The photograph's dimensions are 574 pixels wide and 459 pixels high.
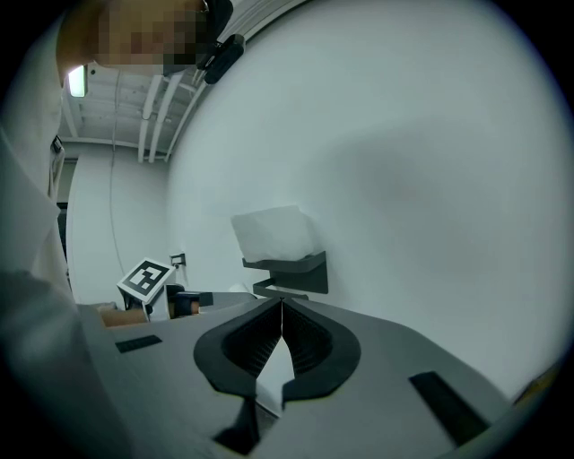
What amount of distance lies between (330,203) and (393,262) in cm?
16.4

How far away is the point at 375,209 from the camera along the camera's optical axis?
8.55 inches

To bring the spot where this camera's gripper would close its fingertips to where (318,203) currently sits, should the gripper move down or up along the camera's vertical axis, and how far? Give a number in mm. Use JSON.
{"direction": "up", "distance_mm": 106}

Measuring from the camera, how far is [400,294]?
187mm

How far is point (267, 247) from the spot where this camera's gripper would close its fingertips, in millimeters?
130

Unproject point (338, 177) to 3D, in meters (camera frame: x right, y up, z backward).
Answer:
(0.107, 0.105, -0.255)

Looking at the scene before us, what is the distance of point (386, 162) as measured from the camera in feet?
0.652

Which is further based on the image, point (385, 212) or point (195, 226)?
point (195, 226)

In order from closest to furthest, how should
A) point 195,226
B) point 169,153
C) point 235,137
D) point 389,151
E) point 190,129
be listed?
point 389,151 → point 235,137 → point 195,226 → point 190,129 → point 169,153

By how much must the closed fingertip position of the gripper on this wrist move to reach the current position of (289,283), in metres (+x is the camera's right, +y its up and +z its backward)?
(0.016, -0.088, -0.225)

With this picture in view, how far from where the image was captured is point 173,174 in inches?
49.85

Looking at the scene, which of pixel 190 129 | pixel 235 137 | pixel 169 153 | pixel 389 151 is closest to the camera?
pixel 389 151

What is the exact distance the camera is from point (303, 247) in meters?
0.267

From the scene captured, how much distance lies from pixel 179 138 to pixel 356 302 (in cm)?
215.9

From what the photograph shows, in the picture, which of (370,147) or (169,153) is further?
(169,153)

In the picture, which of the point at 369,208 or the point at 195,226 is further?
the point at 195,226

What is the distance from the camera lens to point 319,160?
0.910 feet

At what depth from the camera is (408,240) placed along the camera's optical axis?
0.184 metres

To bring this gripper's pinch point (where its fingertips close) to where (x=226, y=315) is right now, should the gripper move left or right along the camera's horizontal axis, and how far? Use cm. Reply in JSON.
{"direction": "left", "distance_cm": 2.7}

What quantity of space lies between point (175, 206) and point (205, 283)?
931 mm

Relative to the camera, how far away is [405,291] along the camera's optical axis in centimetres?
18.1

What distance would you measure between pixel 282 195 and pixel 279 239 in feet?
0.487

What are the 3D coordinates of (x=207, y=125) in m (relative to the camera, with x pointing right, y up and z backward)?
(-0.509, 0.676, -0.683)

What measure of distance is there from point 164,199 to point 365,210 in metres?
2.432

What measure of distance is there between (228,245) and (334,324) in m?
0.504

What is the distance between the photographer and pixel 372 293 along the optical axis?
218 millimetres

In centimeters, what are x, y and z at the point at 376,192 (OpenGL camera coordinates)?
(16.4, 6.6, -21.4)
